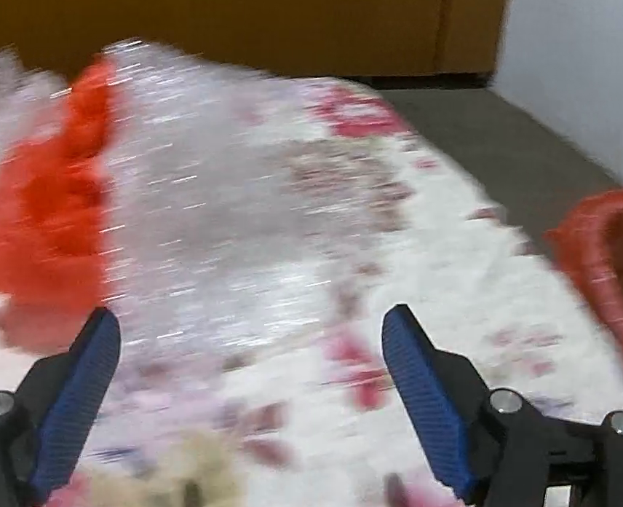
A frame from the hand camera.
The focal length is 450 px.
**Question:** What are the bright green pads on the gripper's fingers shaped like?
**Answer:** The pads are blue, not green; they're long and narrow.

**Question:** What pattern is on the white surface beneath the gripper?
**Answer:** It has a floral pattern with pink and red flowers.

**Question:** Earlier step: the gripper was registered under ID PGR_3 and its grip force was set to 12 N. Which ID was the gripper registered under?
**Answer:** PGR_3

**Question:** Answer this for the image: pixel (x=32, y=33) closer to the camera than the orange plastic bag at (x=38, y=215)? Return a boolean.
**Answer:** false

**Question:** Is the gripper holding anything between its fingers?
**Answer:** No, the gripper's fingers are open with nothing held between them.

